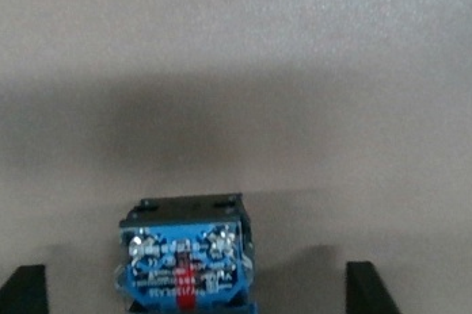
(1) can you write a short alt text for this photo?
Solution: a small blue and black part with a red mark sits on a plain grey surface between two dark gripper tips.
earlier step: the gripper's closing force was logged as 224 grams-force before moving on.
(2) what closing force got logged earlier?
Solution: the closing force was logged as 224 grams-force.
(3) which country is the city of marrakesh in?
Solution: marrakesh is in morocco.
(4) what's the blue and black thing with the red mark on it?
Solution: a small block-shaped electronic part
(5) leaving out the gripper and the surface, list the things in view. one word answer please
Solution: component
